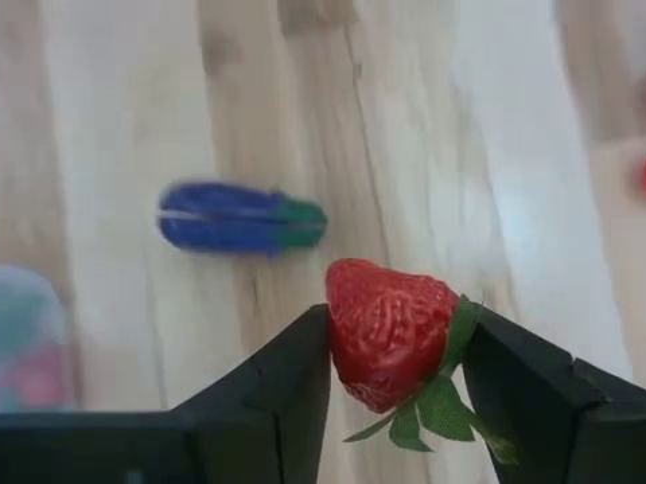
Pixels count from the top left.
Operator: Is the red strawberry at pixel (393,307)'s width under 1cm?
[1] Yes
[2] No
Robot: 2
